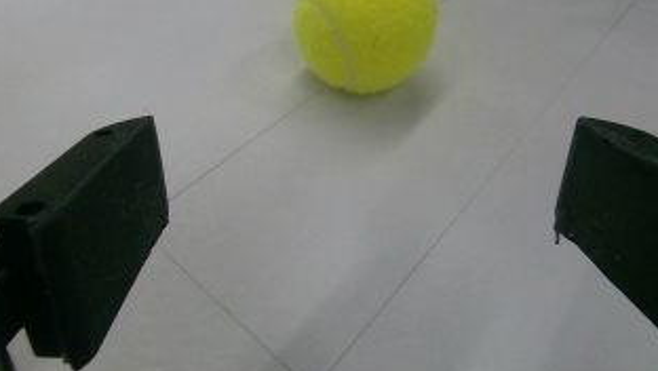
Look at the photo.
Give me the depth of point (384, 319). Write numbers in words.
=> Fifteen centimetres
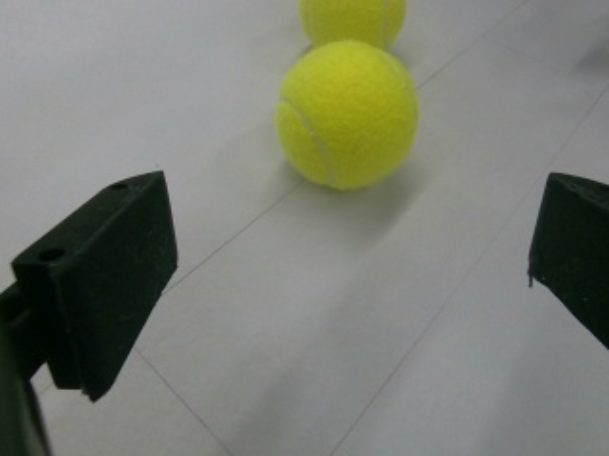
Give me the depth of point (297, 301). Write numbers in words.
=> Seventeen centimetres
